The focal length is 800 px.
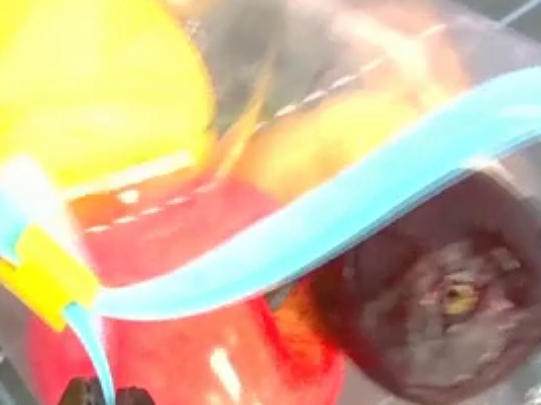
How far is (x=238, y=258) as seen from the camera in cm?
12.4

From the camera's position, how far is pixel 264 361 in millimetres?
172

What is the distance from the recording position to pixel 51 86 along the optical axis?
0.210m

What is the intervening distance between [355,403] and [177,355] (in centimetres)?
18.3

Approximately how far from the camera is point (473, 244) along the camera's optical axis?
0.170 meters

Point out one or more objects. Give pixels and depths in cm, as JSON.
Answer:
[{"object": "tiny dark fruit", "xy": [442, 296], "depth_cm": 17.3}, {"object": "yellow lemon", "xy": [82, 59], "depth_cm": 21.9}, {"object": "red apple", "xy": [213, 381], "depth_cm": 16.5}]

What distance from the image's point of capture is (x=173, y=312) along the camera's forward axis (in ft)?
0.400

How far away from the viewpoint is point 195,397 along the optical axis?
0.537ft

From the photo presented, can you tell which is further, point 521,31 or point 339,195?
point 521,31

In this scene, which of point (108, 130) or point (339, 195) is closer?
point (339, 195)

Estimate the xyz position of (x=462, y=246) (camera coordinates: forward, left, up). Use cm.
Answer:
(17.0, -3.8, -0.9)

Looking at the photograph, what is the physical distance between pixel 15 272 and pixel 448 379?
10.1 cm

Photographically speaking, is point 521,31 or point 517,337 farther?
point 521,31

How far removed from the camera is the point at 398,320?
0.576 ft

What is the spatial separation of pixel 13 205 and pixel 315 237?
46 millimetres

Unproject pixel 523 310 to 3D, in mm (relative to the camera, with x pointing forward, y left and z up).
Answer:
(173, -51, -23)

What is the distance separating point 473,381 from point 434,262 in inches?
1.10

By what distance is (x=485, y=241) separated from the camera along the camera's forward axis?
170 mm
